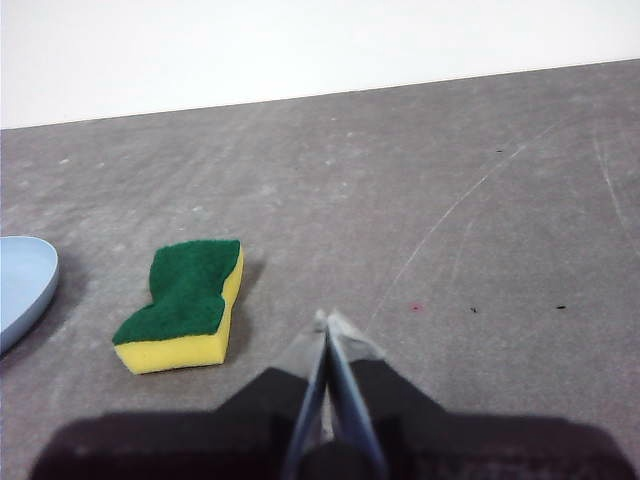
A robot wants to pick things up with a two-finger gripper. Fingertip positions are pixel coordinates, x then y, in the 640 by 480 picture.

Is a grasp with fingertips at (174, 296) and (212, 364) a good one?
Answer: No

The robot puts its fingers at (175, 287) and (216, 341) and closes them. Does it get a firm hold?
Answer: No

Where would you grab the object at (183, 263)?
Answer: [[148, 296], [255, 279]]

